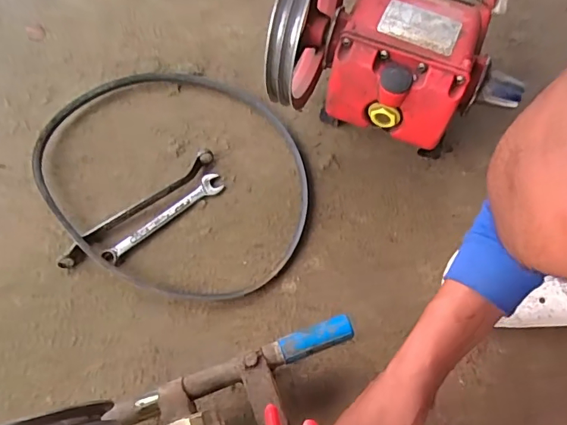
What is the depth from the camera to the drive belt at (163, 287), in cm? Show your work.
Opposite edges: (34, 184), (310, 184)
True size across the view: about 35.8 cm
Size in the image = 310 - 34 = 276 px
Focal length: about 460 px
Distance from the camera = focal length * true size / size in the image = 460 * 35.8 / 276 = 59.7 cm
